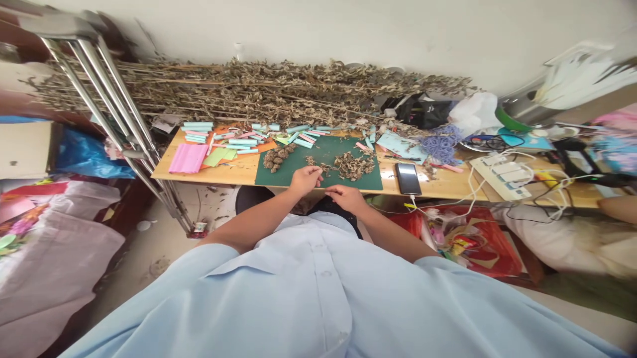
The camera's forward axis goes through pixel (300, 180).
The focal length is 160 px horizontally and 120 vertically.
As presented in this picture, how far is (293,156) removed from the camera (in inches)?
22.76

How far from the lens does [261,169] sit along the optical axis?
55.0 cm

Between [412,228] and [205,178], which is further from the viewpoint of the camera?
[412,228]

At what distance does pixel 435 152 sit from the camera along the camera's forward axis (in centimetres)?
60.4

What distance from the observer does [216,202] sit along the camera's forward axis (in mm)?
1172

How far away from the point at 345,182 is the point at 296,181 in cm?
19.5

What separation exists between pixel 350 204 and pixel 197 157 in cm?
52.8

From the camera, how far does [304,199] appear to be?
122.7 cm

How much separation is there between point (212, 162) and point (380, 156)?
62.8 cm

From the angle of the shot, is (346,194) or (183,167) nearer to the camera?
(346,194)

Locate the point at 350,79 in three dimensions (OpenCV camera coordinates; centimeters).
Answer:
(18.5, -49.6, 58.6)

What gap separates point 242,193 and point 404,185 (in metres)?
0.630

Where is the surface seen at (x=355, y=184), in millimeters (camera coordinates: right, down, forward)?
(194, 17, 553)

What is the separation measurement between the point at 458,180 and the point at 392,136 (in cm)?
35.0

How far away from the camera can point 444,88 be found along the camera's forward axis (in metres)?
0.574

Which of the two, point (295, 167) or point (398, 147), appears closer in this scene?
point (295, 167)

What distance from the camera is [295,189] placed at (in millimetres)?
451

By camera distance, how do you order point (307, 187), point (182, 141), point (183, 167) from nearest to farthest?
point (307, 187) → point (183, 167) → point (182, 141)

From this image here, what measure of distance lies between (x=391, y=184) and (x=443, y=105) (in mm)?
446

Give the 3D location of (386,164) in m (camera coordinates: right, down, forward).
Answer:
(0.329, -0.080, 0.608)

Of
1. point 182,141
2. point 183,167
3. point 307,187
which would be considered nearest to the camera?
point 307,187

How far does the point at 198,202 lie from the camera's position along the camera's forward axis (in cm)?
117.2

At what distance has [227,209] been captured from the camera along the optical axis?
1158 millimetres
